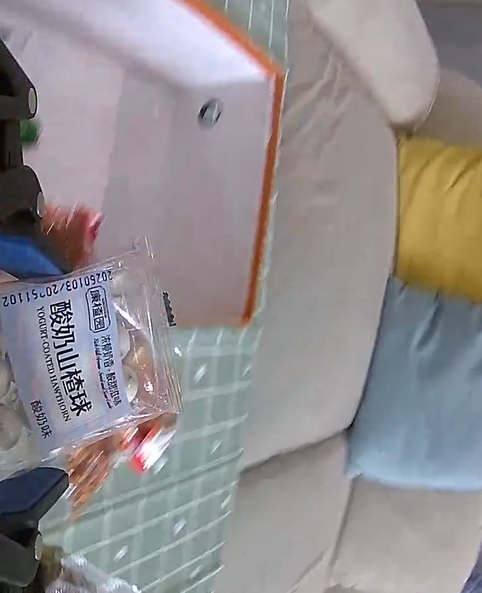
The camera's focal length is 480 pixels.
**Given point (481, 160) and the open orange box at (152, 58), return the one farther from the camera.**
Point (481, 160)

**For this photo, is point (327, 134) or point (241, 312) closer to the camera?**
Point (241, 312)

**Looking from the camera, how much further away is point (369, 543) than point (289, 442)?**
28.3 cm

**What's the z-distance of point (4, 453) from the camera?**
12.1 cm

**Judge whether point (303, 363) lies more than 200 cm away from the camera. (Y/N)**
N

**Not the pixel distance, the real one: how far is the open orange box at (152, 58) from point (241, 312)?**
22.3 cm

